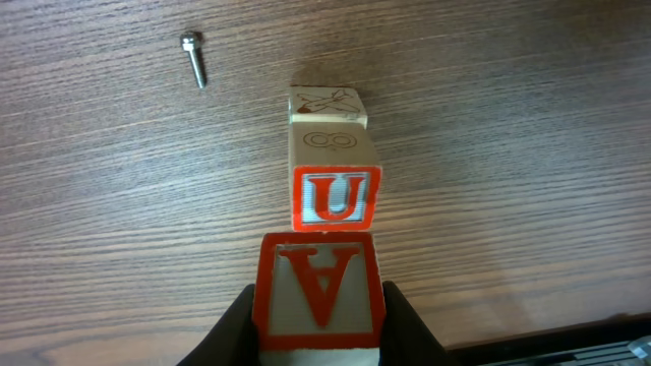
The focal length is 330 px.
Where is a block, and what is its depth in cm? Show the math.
Location: (317, 299)
Endpoints: (254, 298), (382, 298)
Span in pixels = 382 - 254 = 128 px
Real span ≈ 3.1 cm
Depth = focal length * real span / span in pixels = 330 * 3.1 / 128 = 8.0 cm
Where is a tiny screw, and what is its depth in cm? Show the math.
Location: (190, 42)
Endpoints: (188, 32), (202, 87)
Span in pixels = sqrt((202 - 188)^2 + (87 - 32)^2) = 57 px
Real span ≈ 2.2 cm
Depth = focal length * real span / span in pixels = 330 * 2.2 / 57 = 12.7 cm
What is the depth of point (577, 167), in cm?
20.2
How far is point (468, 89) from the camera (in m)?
0.16
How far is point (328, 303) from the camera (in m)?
0.08
